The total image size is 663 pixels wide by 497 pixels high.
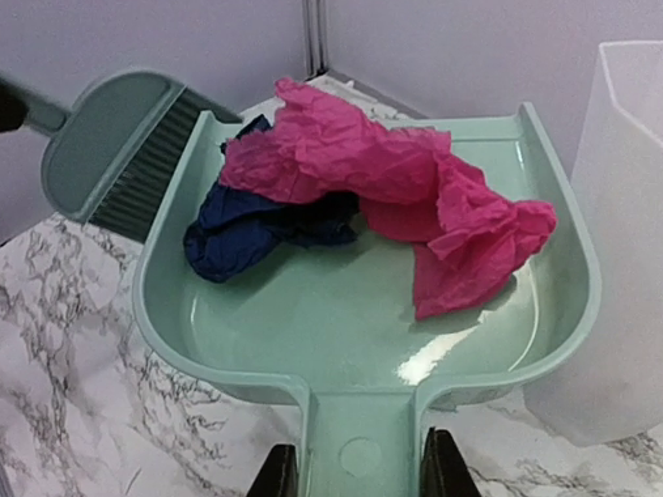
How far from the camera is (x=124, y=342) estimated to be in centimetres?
43.2

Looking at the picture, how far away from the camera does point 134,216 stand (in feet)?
0.98

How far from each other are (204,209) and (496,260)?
98 millimetres

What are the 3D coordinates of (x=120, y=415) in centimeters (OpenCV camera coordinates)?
(-19.9, 15.9, 37.7)

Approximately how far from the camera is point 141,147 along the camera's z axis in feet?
0.87

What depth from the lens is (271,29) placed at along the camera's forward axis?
2.407 ft

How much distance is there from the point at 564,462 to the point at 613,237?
0.24 m

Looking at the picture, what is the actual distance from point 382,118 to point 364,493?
2.129 ft

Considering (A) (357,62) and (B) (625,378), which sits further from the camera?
(A) (357,62)

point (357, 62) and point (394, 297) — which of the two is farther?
point (357, 62)

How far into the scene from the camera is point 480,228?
5.04 inches

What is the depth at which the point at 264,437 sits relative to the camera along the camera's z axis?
36.6cm

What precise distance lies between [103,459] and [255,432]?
14.7cm

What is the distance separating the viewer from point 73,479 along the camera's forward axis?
1.087 feet

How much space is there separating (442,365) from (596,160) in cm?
15.7

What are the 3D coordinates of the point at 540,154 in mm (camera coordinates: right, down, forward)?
(80, -35, 158)

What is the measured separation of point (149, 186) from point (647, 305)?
31.4 cm

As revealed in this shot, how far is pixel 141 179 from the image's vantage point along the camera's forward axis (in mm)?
283

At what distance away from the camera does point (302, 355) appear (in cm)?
13.8

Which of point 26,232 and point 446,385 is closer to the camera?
point 446,385

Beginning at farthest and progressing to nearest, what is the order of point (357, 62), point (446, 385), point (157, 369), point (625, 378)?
1. point (357, 62)
2. point (157, 369)
3. point (625, 378)
4. point (446, 385)

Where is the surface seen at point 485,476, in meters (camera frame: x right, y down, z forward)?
(0.129, 0.192, 0.332)

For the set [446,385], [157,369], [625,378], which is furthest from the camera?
[157,369]
